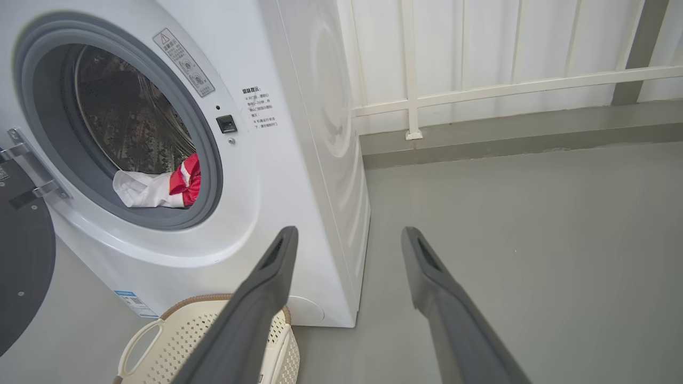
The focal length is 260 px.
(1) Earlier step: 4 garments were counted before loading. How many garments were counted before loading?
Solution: 4 garments were counted before loading.
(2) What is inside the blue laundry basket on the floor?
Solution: The basket is cream, not blue.
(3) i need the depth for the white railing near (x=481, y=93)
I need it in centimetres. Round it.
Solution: ~105 centimetres
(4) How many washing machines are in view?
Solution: One washing machine.
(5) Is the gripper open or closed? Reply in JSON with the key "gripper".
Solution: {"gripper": "open"}
